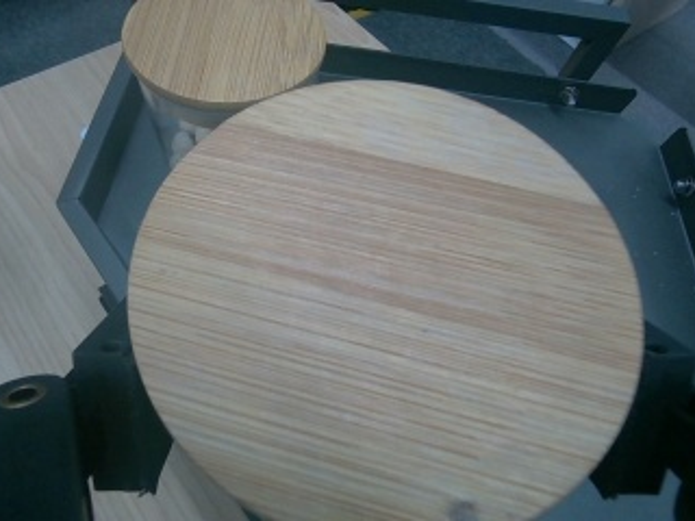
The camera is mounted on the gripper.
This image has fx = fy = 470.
The point at (539, 61) and the round wooden lid seen at (387, 302) sit about 1814 millimeters from each other.
A straight line from the point at (335, 118) to the point at (357, 61) would be 221 millimeters long.
Along the camera's viewing axis, the point at (357, 61) is 271 millimeters out.
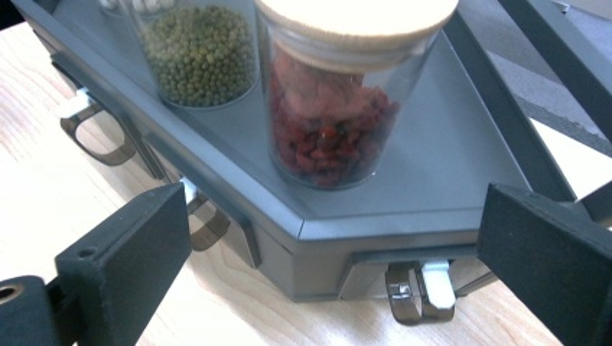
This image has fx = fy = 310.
The red jar seen at (332, 108) and the point at (199, 139) sit about 69 millimeters from each other.
A straight line from the point at (247, 222) to the drawer latch seen at (422, 287) would be 90 millimeters long.
Along the camera's viewing axis, the red jar seen at (332, 108) is 113 millimeters out.
